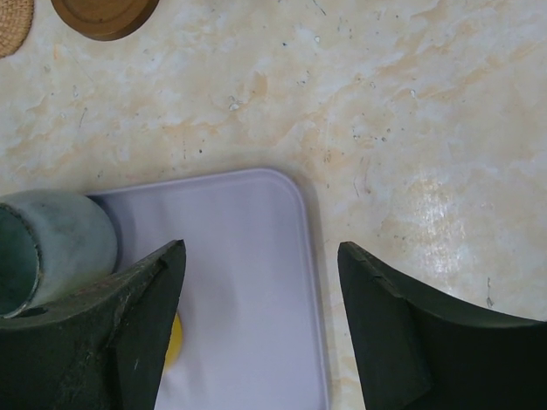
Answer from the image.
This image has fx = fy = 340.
<question>Let me know the depth of the surface at (402, 17). I need it in inches. No need to be exact.</question>
<answer>The camera depth at the surface at (402, 17) is 10 inches.</answer>
<question>The surface at (40, 175) farther than the surface at (319, 358) by (inches)? No need to be exact.</question>
<answer>The depth of the surface at (40, 175) exceeds that of the surface at (319, 358) by 2 inches.</answer>
<question>The surface at (121, 347): less than 8 inches from camera? Write 1 for yes and 0 for no.</question>
<answer>1</answer>
<question>Depth to the surface at (283, 162), please. I need it in inches. No need to be exact.</question>
<answer>From the lens, the surface at (283, 162) is about 11 inches away.</answer>
